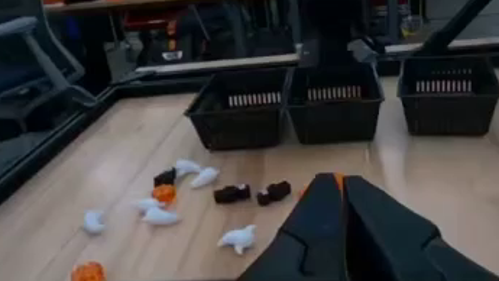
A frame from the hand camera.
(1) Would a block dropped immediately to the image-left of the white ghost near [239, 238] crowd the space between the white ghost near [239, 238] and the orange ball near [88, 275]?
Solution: Yes
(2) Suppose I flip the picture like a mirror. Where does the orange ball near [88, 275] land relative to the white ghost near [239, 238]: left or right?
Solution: Right
